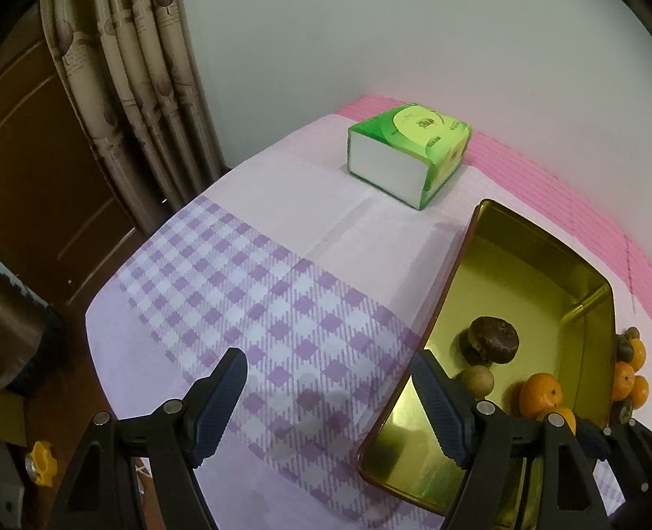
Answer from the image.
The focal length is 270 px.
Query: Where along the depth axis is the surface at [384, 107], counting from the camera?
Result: 415 mm
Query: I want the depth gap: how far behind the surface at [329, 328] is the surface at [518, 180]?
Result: 115 mm
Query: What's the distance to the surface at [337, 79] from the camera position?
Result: 479 mm
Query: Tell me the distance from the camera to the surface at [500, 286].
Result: 208 mm
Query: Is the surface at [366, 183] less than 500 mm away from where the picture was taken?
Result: yes
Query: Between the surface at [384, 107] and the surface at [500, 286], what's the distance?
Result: 368 mm
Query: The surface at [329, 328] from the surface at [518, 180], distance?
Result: 347 mm
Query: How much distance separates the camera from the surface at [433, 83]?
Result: 370 mm
